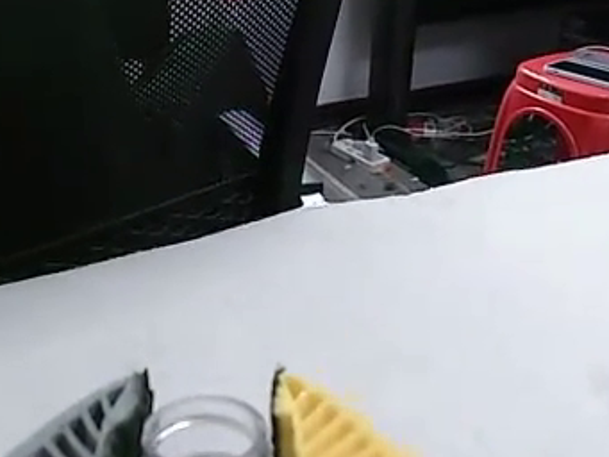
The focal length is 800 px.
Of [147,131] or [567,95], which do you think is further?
[567,95]

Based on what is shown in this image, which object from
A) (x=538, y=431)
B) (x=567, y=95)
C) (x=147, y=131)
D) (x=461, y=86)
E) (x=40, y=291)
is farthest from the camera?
(x=461, y=86)

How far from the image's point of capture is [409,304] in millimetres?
351

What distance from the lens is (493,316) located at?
1.123 feet

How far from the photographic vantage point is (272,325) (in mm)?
339

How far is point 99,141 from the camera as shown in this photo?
1.714ft

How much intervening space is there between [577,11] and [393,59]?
1.827 feet

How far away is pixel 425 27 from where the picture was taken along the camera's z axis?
2.284m

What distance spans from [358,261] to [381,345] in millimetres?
62

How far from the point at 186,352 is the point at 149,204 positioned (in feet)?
0.865

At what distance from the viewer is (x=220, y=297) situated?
14.09 inches

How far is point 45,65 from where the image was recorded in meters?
0.470

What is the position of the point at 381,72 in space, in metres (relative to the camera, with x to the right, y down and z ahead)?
(0.213, -0.438, 2.290)

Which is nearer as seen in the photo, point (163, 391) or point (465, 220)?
point (163, 391)

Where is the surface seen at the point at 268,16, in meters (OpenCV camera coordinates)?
(-0.024, -0.143, 0.546)

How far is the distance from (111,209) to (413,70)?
6.155 feet

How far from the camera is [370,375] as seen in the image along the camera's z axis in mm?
312
